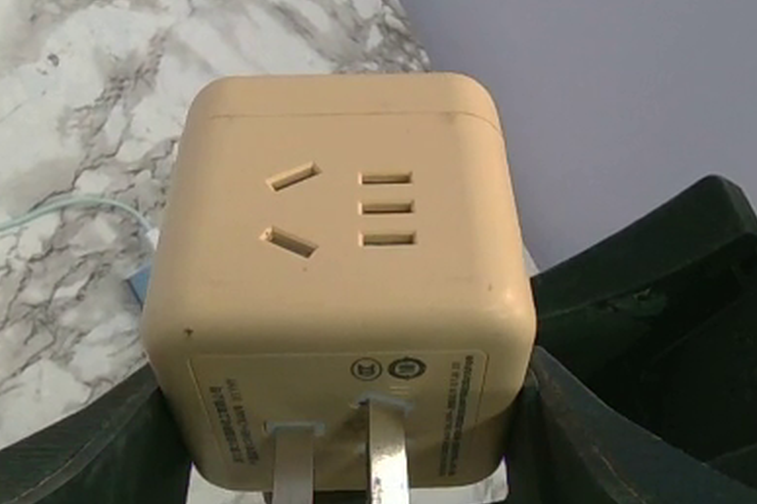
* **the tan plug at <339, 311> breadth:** 2.1 in
